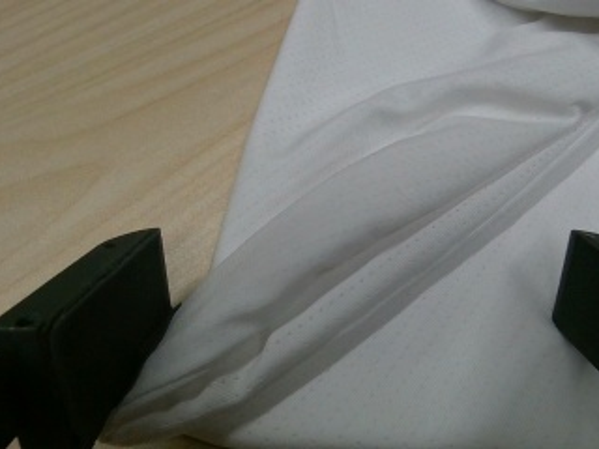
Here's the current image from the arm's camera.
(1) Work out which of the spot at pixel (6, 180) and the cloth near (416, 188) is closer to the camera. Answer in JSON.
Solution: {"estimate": "cloth near (416, 188)"}
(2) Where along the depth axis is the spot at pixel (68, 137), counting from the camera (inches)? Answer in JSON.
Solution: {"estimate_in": 5.0}
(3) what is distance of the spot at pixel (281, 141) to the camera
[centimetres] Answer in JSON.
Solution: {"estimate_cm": 10.9}
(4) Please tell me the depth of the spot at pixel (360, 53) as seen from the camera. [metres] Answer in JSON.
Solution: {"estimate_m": 0.130}
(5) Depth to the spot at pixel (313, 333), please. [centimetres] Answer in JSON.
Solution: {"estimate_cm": 8.8}
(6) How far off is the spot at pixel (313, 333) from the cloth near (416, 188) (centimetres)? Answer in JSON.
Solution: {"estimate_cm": 4.2}
